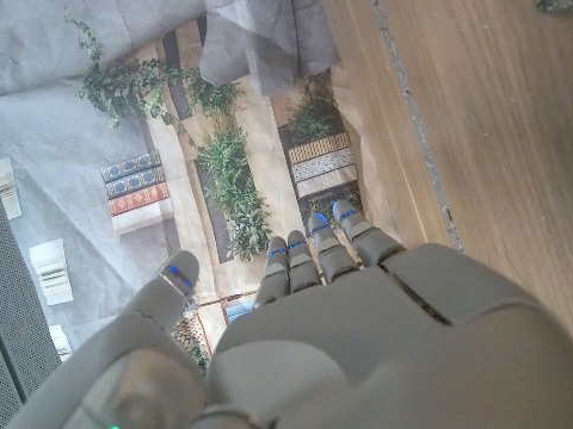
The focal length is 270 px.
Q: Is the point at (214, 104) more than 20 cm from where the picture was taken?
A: yes
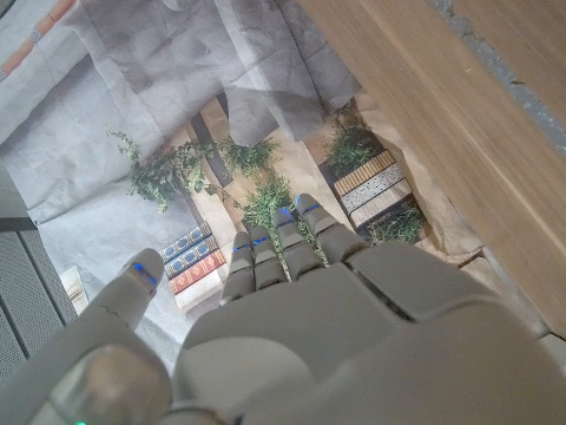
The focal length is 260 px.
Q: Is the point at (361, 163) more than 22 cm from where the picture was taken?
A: yes
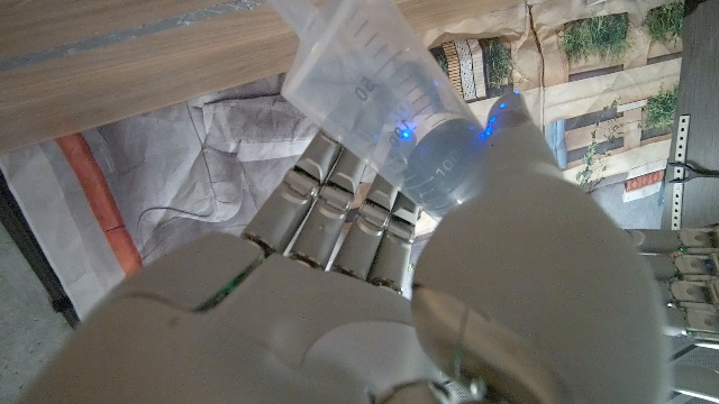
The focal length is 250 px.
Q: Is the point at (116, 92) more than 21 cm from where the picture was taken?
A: yes
